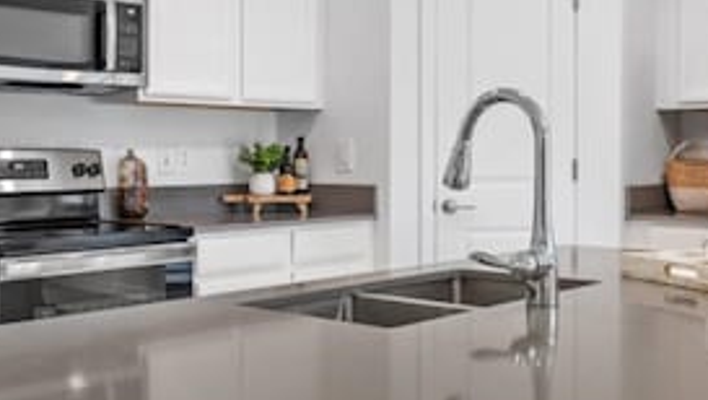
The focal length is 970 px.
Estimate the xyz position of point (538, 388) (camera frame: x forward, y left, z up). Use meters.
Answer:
(1.09, -0.21, -0.21)

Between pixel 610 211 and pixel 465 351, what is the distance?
293 cm

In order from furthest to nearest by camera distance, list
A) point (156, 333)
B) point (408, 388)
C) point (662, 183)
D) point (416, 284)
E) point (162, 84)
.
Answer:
1. point (662, 183)
2. point (162, 84)
3. point (416, 284)
4. point (156, 333)
5. point (408, 388)

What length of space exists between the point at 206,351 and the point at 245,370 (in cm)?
12

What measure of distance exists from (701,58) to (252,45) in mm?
1932

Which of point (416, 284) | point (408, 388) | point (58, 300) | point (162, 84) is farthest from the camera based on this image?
point (162, 84)

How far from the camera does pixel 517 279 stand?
6.75 feet

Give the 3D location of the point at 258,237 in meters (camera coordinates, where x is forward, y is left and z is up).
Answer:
(3.63, 0.36, -0.14)

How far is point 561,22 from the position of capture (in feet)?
13.3

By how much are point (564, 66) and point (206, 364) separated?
3.15 meters

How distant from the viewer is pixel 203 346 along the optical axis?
1298mm

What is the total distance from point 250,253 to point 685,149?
218 centimetres

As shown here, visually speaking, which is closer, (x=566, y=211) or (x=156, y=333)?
(x=156, y=333)

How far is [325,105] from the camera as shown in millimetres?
4272

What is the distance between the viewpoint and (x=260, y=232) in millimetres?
3644

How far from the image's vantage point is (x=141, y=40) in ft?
11.4

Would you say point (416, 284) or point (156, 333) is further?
point (416, 284)

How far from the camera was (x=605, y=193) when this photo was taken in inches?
160

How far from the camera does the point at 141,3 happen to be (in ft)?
11.4

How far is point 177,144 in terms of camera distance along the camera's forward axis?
161 inches

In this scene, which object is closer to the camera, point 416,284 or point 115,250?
point 416,284

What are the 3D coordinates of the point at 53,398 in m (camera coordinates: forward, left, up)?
(1.02, 0.31, -0.21)

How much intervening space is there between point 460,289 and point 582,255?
46cm
